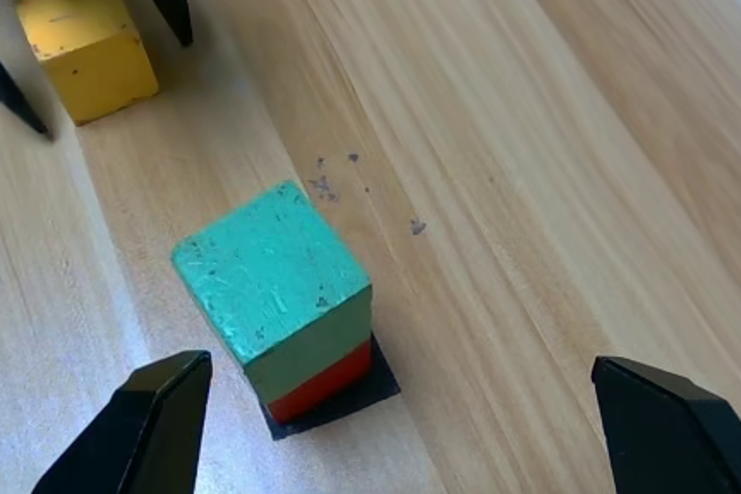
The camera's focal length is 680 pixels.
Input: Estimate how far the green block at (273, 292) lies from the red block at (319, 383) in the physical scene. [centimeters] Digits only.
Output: 5.7
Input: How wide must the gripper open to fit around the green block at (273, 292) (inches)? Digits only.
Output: 1.7
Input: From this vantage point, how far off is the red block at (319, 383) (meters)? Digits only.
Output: 0.230
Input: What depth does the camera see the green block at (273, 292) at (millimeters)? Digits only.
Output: 182
